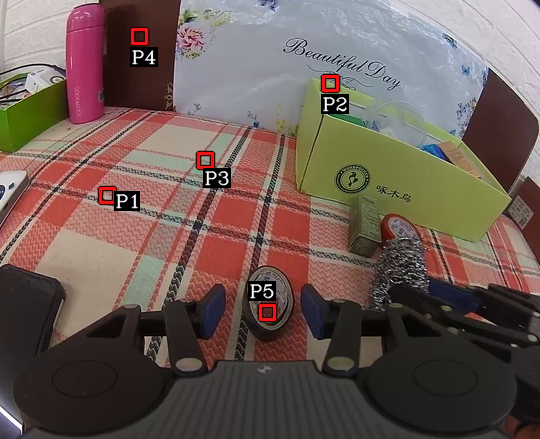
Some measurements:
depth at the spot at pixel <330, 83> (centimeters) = 31.6
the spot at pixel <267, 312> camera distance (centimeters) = 15.0
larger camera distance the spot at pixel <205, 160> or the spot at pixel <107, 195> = spot at pixel <205, 160>
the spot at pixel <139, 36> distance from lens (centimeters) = 28.4
